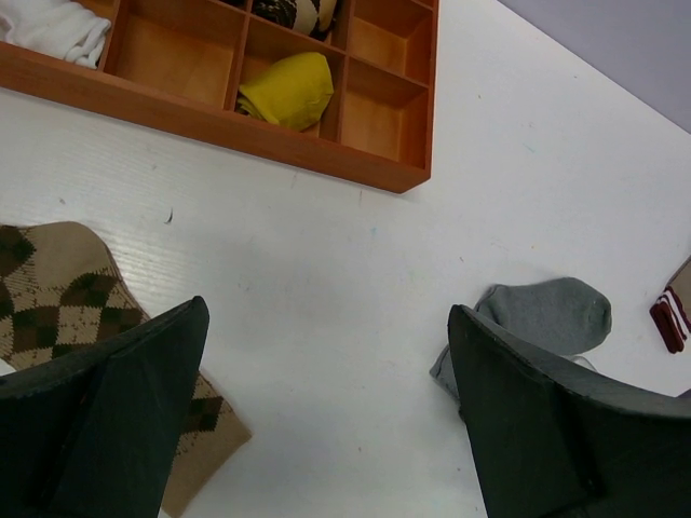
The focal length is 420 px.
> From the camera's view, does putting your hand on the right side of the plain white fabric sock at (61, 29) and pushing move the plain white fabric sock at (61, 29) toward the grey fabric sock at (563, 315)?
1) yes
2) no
2)
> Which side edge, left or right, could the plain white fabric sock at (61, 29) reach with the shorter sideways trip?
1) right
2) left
2)
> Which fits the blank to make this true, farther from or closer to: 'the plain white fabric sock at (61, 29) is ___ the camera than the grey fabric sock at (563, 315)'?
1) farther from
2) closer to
2)
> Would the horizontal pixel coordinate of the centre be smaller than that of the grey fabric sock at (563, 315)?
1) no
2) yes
2)
